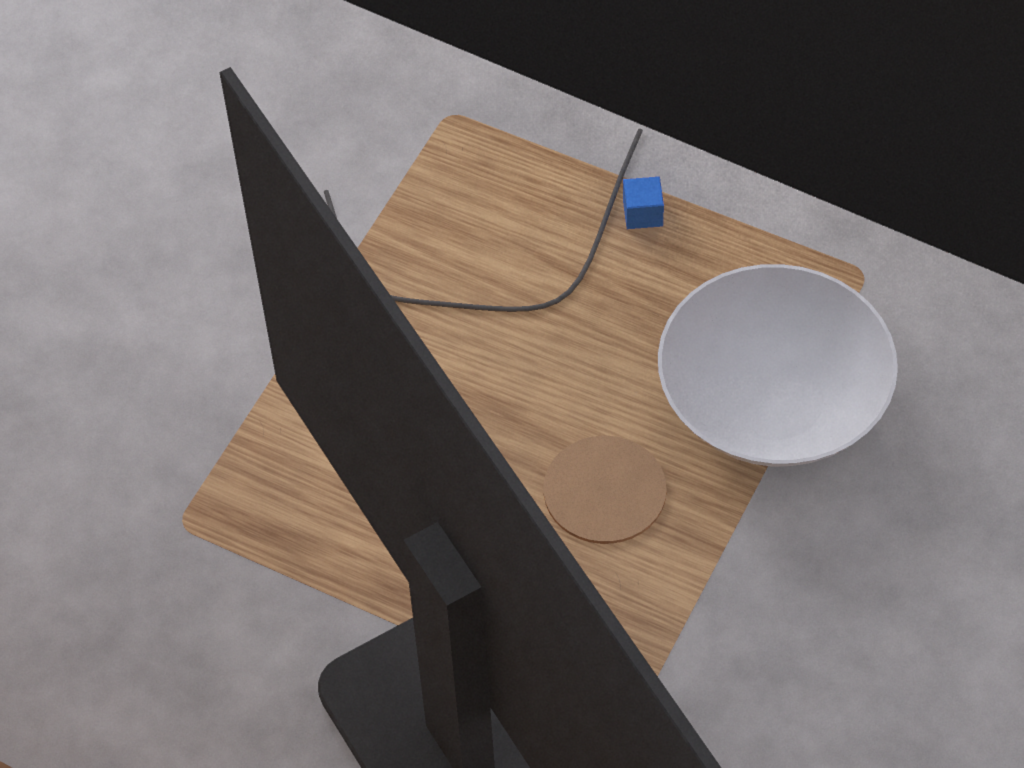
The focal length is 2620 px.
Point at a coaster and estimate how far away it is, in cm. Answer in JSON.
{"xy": [604, 489], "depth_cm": 199.1}
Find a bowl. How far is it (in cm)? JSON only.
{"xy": [777, 364], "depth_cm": 204.9}
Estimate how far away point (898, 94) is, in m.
2.492
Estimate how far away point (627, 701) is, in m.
1.449
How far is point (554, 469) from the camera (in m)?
2.002
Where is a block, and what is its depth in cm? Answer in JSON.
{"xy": [643, 202], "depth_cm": 210.6}
